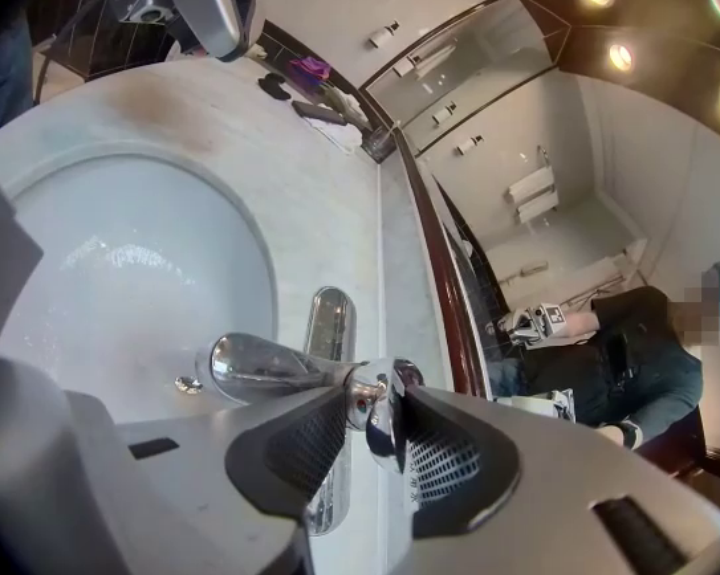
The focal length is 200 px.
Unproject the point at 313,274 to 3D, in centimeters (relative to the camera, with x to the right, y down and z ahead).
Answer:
(-6.1, -1.6, 25.7)

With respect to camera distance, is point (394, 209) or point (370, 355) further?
point (394, 209)

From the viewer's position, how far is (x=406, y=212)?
0.393m

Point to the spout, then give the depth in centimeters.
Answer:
(267, 370), 8.9 centimeters

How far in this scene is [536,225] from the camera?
1229 mm

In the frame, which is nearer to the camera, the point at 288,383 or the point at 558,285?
the point at 288,383

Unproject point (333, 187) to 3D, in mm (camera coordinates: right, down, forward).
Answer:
(-57, -206, 382)

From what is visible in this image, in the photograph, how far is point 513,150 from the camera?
86.6 cm

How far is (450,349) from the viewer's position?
0.661 feet

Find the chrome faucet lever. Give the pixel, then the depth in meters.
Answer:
(381, 433), 0.087 meters

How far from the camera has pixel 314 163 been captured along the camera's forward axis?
37.3 centimetres

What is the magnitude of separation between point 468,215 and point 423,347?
1452 mm

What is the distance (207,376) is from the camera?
0.228 feet

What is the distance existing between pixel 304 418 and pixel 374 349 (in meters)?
0.204

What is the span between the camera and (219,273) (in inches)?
7.11

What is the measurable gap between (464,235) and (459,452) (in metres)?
1.666

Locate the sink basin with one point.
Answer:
(121, 253)

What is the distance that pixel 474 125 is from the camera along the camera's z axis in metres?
0.832

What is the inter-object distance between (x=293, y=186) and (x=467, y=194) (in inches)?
52.02

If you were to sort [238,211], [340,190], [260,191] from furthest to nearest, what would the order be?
[340,190] > [260,191] > [238,211]
